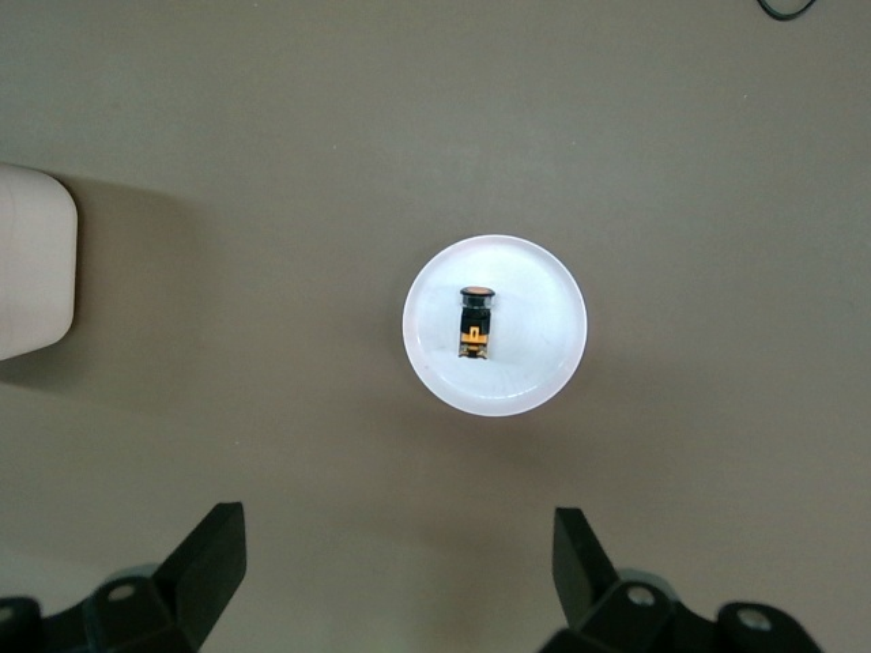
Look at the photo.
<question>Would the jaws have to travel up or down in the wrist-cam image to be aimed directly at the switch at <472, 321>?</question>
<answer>Up</answer>
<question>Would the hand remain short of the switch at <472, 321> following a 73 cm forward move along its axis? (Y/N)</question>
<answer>N</answer>
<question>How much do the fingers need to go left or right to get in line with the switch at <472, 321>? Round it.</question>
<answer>Right 5 cm</answer>
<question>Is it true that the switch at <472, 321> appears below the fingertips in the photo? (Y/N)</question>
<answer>N</answer>
